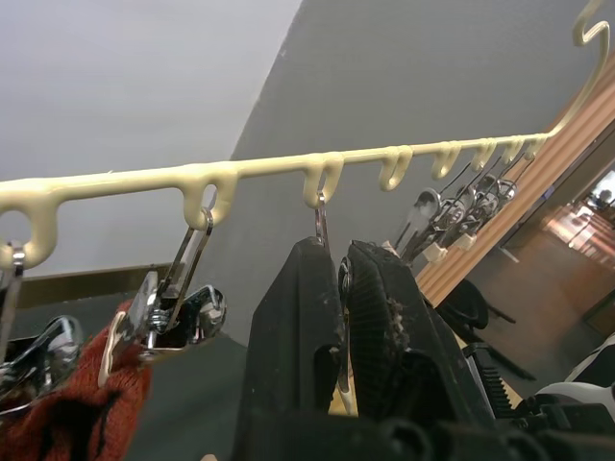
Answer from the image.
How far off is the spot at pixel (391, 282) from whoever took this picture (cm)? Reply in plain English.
The depth of the spot at pixel (391, 282) is 7.7 centimeters.
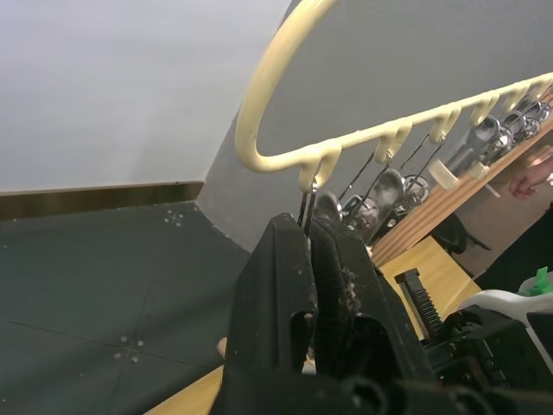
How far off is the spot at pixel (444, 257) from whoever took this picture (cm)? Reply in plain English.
The depth of the spot at pixel (444, 257) is 55.6 centimeters.
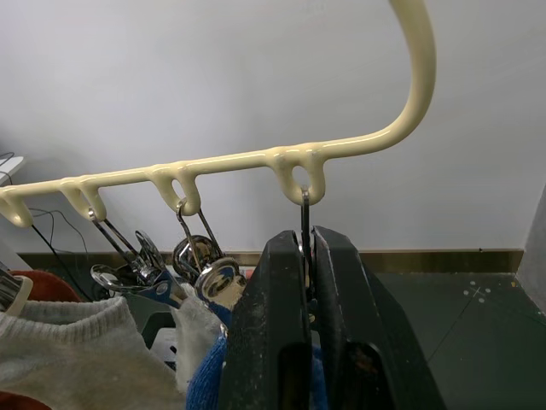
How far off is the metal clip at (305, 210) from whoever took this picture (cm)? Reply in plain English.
The depth of the metal clip at (305, 210) is 11.4 centimeters.
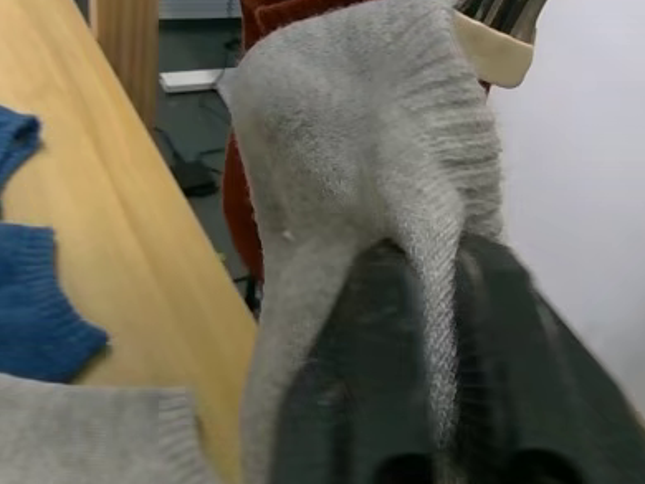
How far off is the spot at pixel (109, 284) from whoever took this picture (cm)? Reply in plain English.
The depth of the spot at pixel (109, 284) is 32.3 centimeters.
